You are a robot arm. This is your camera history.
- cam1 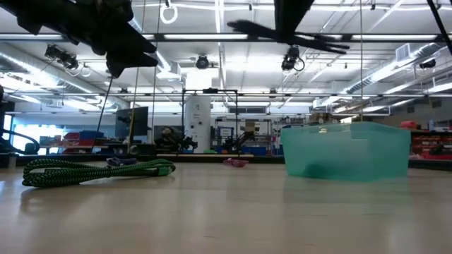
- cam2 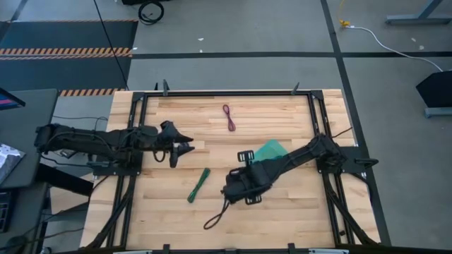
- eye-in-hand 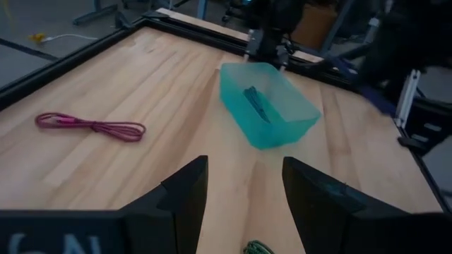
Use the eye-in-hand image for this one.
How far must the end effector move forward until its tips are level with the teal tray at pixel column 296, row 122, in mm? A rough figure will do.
around 266 mm
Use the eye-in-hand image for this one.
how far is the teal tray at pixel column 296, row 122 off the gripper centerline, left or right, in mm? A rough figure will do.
105 mm right
